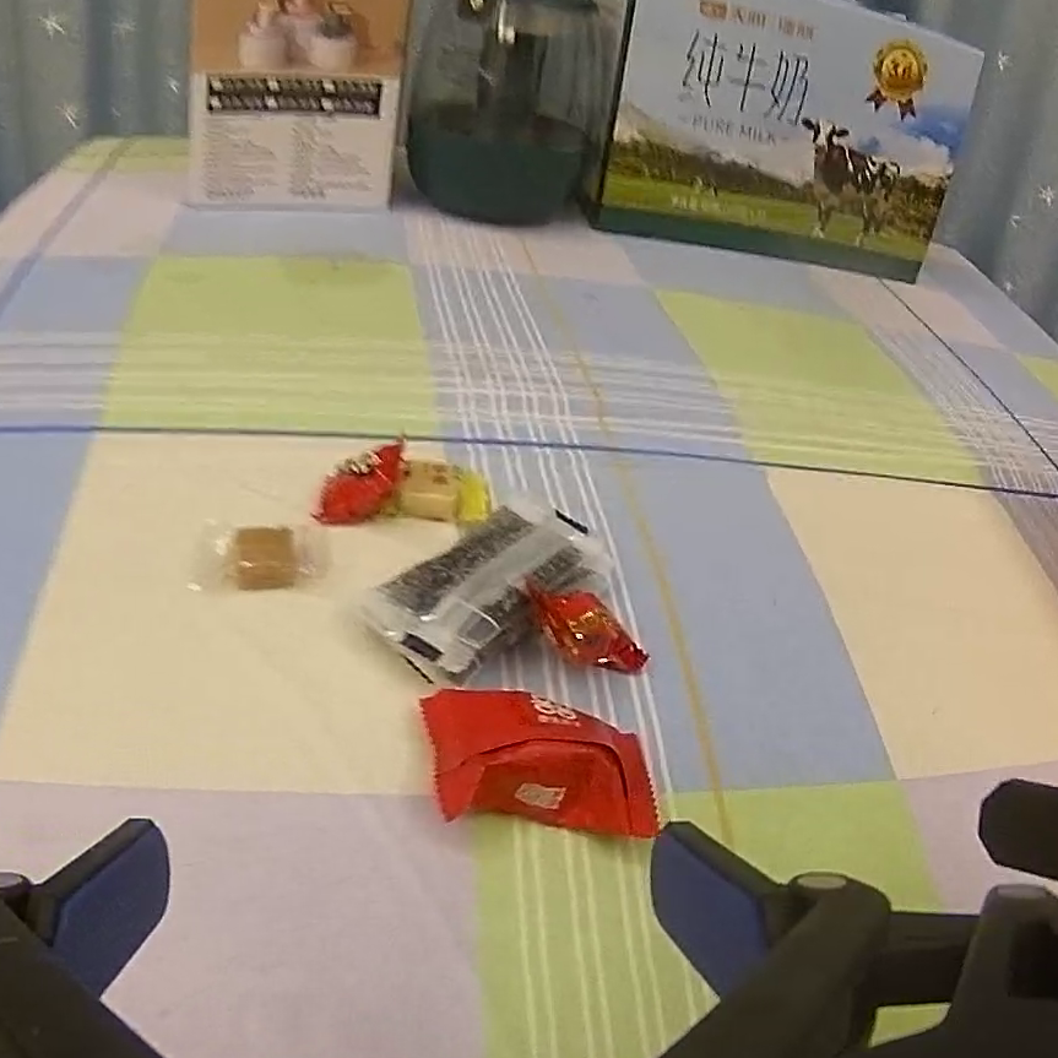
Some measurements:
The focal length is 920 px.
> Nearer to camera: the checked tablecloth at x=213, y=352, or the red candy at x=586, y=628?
The red candy.
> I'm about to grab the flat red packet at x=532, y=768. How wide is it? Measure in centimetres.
3.4 centimetres.
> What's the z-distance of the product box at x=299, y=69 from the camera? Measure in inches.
19.4 inches.
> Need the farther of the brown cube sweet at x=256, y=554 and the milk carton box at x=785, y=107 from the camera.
The milk carton box.
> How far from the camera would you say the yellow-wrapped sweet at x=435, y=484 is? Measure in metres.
0.345 metres.
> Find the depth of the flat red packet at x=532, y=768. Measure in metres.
0.244 metres.
